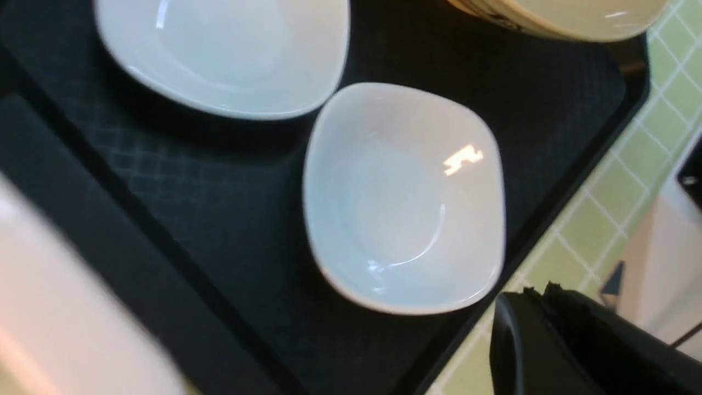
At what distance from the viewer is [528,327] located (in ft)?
0.318

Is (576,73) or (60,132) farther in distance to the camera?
(576,73)

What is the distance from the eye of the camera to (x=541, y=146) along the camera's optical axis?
1.200 feet

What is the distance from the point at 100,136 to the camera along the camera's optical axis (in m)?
0.248

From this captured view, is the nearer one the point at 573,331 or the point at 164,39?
the point at 573,331

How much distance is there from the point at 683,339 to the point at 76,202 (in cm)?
49.5

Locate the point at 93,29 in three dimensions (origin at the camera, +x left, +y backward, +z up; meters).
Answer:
(0.135, -0.259, 0.091)

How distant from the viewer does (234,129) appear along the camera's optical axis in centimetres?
27.6

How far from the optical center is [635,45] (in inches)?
16.18

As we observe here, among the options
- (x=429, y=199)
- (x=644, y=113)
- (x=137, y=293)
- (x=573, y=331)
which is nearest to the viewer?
(x=573, y=331)

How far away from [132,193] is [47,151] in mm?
44

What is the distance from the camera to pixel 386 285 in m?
0.274

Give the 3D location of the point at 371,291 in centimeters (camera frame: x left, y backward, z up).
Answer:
(-0.9, -26.2, -4.6)

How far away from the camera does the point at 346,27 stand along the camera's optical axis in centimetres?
28.5

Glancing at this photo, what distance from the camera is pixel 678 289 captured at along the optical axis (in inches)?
17.78

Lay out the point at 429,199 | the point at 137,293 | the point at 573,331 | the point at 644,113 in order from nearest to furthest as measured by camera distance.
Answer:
the point at 573,331
the point at 137,293
the point at 429,199
the point at 644,113

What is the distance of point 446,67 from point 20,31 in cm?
25.2

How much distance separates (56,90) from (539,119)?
0.312 metres

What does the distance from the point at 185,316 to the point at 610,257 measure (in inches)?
12.15

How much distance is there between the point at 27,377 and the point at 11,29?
0.704 feet

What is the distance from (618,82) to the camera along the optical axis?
0.418m

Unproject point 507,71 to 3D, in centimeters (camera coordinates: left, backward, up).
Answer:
(-11.5, -37.0, 9.9)

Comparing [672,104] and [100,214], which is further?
[672,104]
